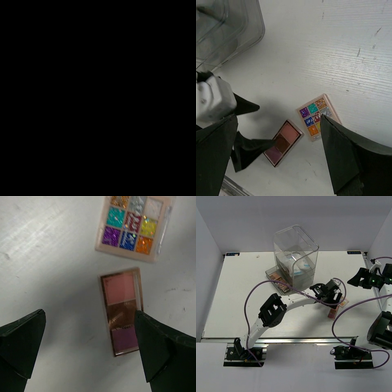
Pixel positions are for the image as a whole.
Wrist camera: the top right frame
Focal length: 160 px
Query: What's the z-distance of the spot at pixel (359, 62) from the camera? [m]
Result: 0.283 meters
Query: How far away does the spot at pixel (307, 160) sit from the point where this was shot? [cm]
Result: 32.3 centimeters
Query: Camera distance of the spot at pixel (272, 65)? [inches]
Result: 14.5 inches
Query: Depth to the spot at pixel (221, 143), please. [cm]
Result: 10.9 centimeters
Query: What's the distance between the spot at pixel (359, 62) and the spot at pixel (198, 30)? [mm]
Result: 314 millimeters
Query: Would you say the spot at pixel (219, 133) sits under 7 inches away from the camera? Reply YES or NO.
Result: YES
